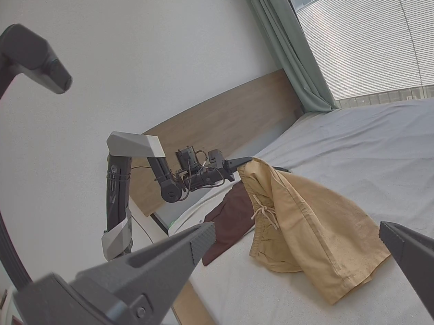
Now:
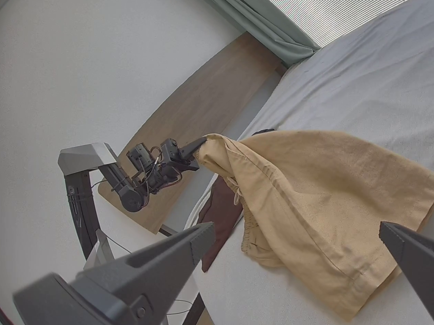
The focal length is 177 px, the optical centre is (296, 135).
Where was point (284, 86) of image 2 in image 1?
[299, 130]
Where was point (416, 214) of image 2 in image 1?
[379, 258]
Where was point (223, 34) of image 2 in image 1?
[262, 63]
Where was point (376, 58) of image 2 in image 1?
[381, 146]
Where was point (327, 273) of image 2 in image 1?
[330, 276]
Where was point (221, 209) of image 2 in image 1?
[233, 219]
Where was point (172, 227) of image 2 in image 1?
[162, 216]
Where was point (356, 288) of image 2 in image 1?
[344, 285]
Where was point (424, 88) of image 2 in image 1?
[404, 186]
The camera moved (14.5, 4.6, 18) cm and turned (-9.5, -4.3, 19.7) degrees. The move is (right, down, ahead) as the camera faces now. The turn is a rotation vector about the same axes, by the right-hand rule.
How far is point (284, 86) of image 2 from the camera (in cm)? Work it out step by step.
Match in image 1: (299, 130)
Lens distortion: small
Corrected for the turn = (299, 130) rotated by (9.5, 4.3, -19.7) degrees = (305, 98)
Disparity in x = 305 - 284 = 21 px
Pixels from centre = 305 - 296 = 9 px
Depth = (focal length * move right - pixels from centre * move ahead) / disparity = (177 * 14.5 - 9 * 18) / 21 = (2566.5 - 162) / 21 = 2404.5 / 21 = 114.5 cm
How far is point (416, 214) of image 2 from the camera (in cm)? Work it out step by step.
Match in image 1: (379, 258)
Lens distortion: too large to triangulate
Depth by eye ≈ 15.6 cm
